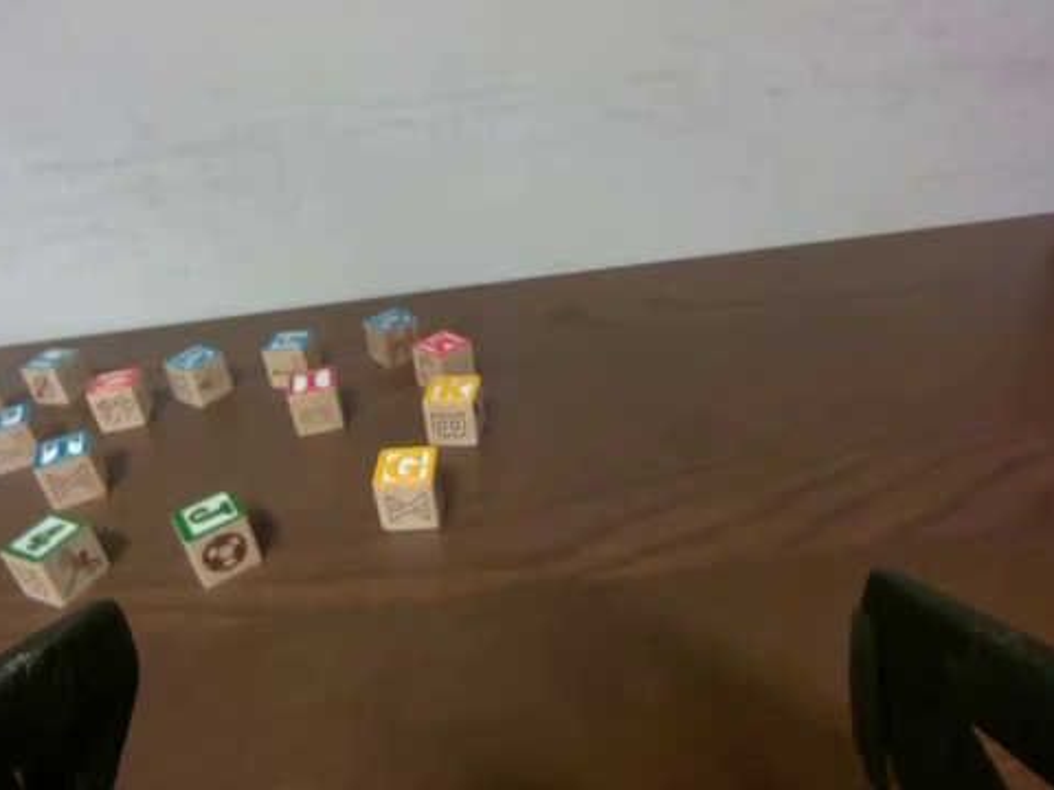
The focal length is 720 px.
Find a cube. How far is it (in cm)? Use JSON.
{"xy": [55, 560], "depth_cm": 33.1}
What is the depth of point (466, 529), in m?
0.36
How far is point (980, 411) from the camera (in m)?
0.39
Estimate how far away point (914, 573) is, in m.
0.30
